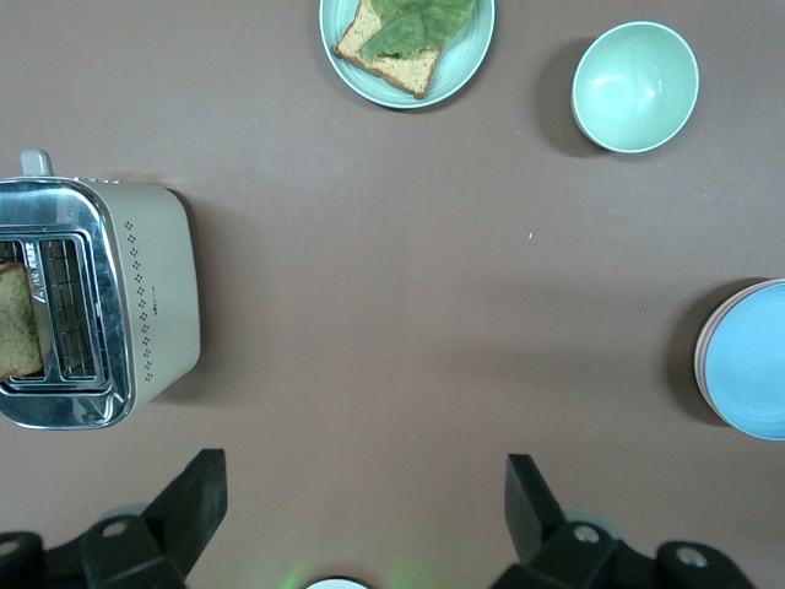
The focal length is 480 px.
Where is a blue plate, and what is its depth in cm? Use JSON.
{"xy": [740, 355], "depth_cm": 59.0}
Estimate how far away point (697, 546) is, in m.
0.099
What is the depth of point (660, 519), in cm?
65.9
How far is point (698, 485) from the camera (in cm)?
64.8
